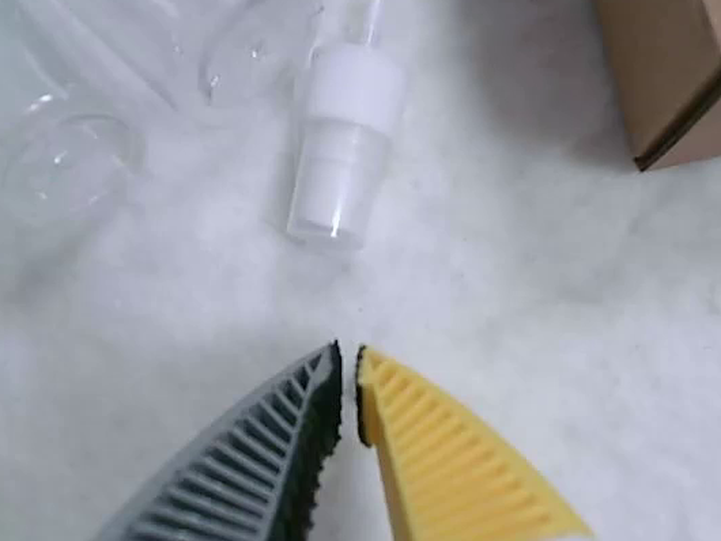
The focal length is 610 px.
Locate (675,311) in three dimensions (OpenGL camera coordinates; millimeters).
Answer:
(71, -9, -136)

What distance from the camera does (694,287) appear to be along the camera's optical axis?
13.6cm

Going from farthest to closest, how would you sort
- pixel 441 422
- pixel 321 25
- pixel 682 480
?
1. pixel 321 25
2. pixel 682 480
3. pixel 441 422

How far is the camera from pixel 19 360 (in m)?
0.160

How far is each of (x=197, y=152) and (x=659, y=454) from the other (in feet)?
0.434

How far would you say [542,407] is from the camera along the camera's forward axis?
138 millimetres

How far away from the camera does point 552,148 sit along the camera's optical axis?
0.148 m

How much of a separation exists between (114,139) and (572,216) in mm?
120

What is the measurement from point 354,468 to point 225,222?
0.068m

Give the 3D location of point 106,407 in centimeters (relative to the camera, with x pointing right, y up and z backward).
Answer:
(-6.2, -3.3, -15.4)

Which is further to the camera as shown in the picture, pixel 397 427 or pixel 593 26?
pixel 593 26

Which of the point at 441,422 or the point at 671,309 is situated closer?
the point at 441,422

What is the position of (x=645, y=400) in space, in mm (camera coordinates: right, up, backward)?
(63, -29, -134)

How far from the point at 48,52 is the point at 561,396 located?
163mm

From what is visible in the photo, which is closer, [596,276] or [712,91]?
[712,91]

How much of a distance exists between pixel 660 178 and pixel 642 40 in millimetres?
34

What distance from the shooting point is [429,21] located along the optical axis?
15.9 centimetres

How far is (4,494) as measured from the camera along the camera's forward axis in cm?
15.4

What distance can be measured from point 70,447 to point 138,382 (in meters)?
0.023

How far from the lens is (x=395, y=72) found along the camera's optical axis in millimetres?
143

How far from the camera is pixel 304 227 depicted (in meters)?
0.146

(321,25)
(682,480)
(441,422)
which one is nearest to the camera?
(441,422)

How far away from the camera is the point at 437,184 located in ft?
0.494
